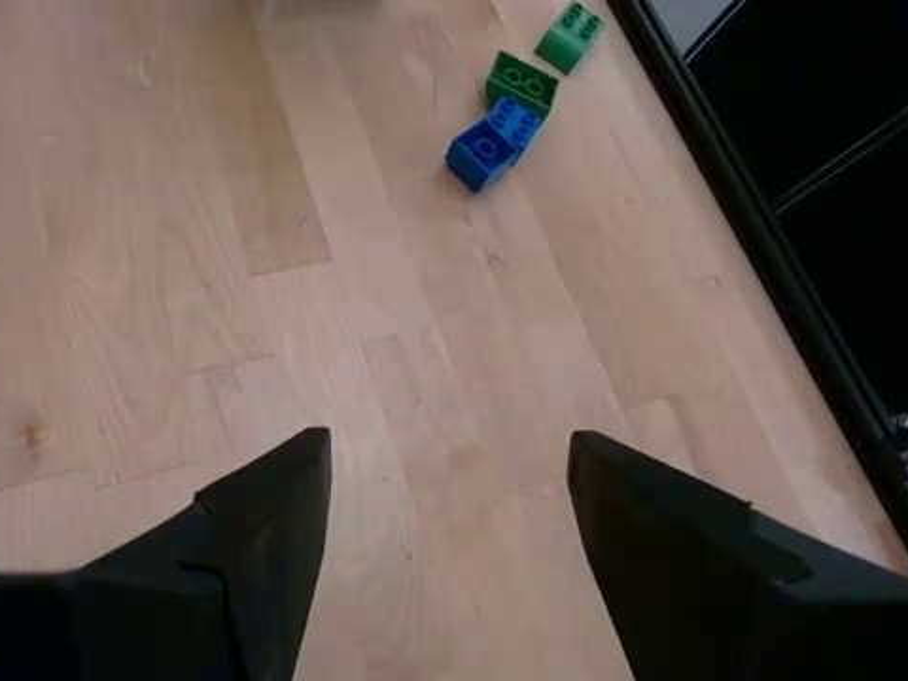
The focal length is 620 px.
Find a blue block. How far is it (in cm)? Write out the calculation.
Location: (483, 154)
Opposite edges: (459, 177), (500, 135)
Span in the image = √((500 - 459)² + (177 - 135)²) = 59 px
Real span ≈ 3.8 cm
Depth = focal length · real span / span in the image = 620 · 3.8 / 59 = 39.9 cm
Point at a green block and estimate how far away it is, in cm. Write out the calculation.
Location: (517, 82)
Opposite edges: (491, 76), (553, 100)
Span in the image = √((553 - 491)² + (100 - 76)²) = 66 px
Real span ≈ 4.6 cm
Depth = focal length · real span / span in the image = 620 · 4.6 / 66 = 43.2 cm
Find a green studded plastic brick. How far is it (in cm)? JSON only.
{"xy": [568, 40], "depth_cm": 44.7}
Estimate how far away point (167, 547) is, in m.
0.062
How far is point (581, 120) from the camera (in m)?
0.446
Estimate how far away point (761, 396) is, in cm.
39.6
